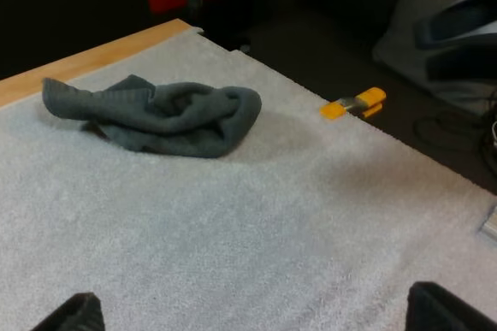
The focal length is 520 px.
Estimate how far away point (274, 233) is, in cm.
55.1
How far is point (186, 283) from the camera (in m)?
0.49
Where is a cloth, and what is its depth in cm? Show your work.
Position in the image: (182, 119)
Endpoints: (44, 103), (251, 126)
Apparent span = sqrt((251 - 44)^2 + (126 - 103)^2) = 208 px
Physical span ≈ 24.3 cm
Distance from the camera = focal length * physical span / apparent span = 520 * 24.3 / 208 = 60.8 cm
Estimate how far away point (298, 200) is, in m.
0.59
